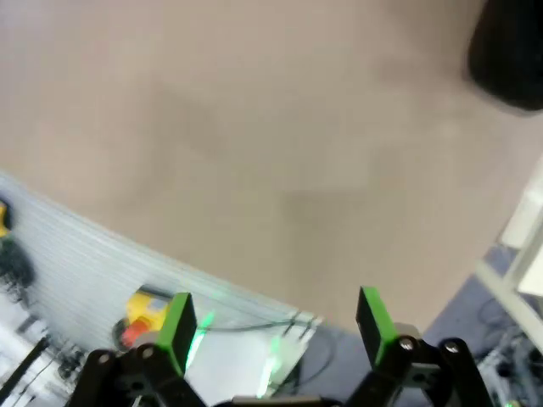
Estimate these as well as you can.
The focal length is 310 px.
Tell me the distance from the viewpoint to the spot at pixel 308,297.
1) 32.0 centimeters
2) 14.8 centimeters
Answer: 1) 32.0 centimeters
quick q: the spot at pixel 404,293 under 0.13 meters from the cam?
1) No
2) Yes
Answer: 1) No
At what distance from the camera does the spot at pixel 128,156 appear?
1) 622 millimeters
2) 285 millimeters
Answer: 2) 285 millimeters
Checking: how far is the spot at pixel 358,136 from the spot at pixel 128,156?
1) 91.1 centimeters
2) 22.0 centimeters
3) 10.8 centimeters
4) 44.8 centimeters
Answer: 2) 22.0 centimeters
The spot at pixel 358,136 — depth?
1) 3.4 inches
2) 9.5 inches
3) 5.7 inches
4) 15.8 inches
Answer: 2) 9.5 inches
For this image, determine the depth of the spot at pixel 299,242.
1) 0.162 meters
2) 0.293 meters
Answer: 2) 0.293 meters
